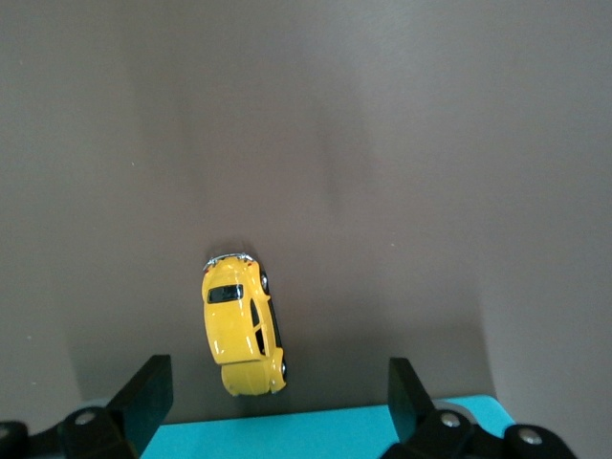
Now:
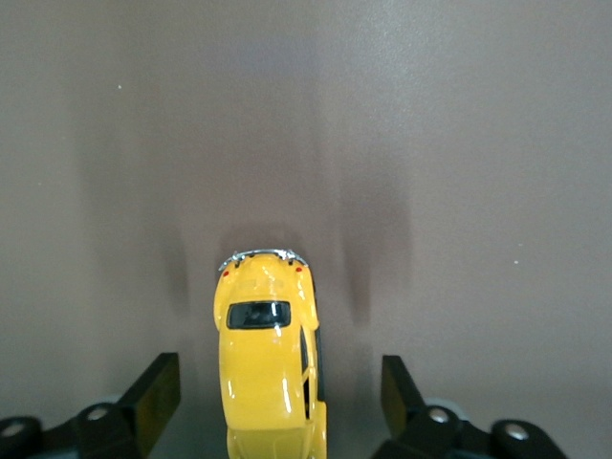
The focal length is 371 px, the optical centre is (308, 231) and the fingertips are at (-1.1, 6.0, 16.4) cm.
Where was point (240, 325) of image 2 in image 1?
[215, 301]
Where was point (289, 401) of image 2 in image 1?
[250, 343]
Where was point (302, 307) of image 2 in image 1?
[253, 287]
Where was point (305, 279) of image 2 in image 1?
[254, 270]
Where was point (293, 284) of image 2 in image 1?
[246, 274]
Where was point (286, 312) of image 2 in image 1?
[241, 290]
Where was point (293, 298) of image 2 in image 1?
[245, 282]
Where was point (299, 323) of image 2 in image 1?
[250, 297]
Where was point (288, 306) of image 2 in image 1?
[242, 287]
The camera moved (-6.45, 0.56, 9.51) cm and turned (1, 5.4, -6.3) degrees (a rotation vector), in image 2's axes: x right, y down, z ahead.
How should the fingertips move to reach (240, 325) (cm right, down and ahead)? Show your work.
Same point in image 1: (215, 301)
Lens distortion: small
With the camera's turn undone = (215, 301) rotated by (-1, -5.4, 6.3) degrees = (169, 297)
Shift in x = 169 - 240 = -71 px
Pixels from centre = 169 - 308 = -139 px
Depth = (focal length * move right - pixels from centre * move ahead) / shift = (371 * (-6.45) - (-139) * 9.51) / (-71) = (-2392.95 - (-1321.89)) / (-71) = -1071.06 / (-71) = 15.1 cm
Right of the camera = (x - centre x) * depth / focal length = (240 - 308) * 15.1 / 371 = -2.8 cm
Down from the camera = (y - centre y) * depth / focal length = (325 - 231) * 15.1 / 371 = 3.8 cm
Offset = (right, down, depth) - fingertips = (-2.8, 3.8, 15.1) - (-1.1, 6.0, 16.4) = (-1.7, -2.2, -1.3) cm
If I closed now, would that point be between the fingertips? no
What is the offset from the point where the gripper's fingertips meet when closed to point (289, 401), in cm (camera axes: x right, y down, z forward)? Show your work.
Same point in image 1: (250, 343)
Lens distortion: small
With the camera's turn undone = (250, 343) rotated by (-1, -5.4, 6.3) degrees = (200, 343)
Shift in x = 200 - 289 = -89 px
Pixels from centre = 200 - 308 = -108 px
Depth = (focal length * move right - pixels from centre * move ahead) / shift = (371 * (-6.45) - (-108) * 9.51) / (-89) = (-2392.95 - (-1027.08)) / (-89) = -1365.87 / (-89) = 15.3 cm
Right of the camera = (x - centre x) * depth / focal length = (289 - 308) * 15.3 / 371 = -0.8 cm
Down from the camera = (y - centre y) * depth / focal length = (401 - 231) * 15.3 / 371 = 7.0 cm
Offset = (right, down, depth) - fingertips = (-0.8, 7.0, 15.3) - (-1.1, 6.0, 16.4) = (0.3, 1.0, -1.1) cm
If I closed now, would that point be between the fingertips? yes
